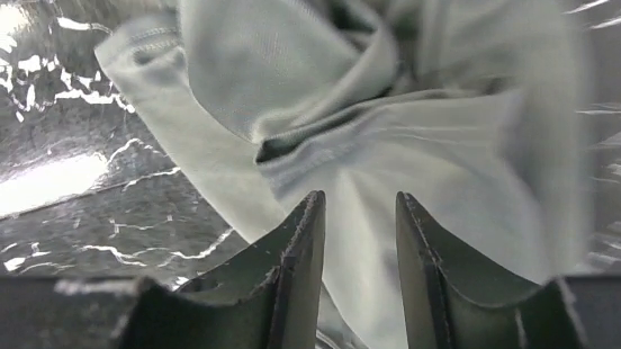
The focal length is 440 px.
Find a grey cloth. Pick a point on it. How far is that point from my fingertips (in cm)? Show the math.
Where the fingertips would meet: at (359, 202), depth ~ 14.9 cm
Grey cloth: at (376, 46), depth ~ 18.0 cm
Ahead = object depth - fingertip depth = 18.0 - 14.9 = 3.1 cm
Right of the fingertips ~ 0.7 cm
Down from the fingertips ~ -5.9 cm
Straight-line distance = sqrt(ahead**2 + right**2 + down**2) = sqrt(3.1**2 + 0.7**2 + (-5.9)**2) = 6.7 cm
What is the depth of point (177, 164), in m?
0.265
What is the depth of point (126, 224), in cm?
28.9
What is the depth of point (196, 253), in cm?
29.0
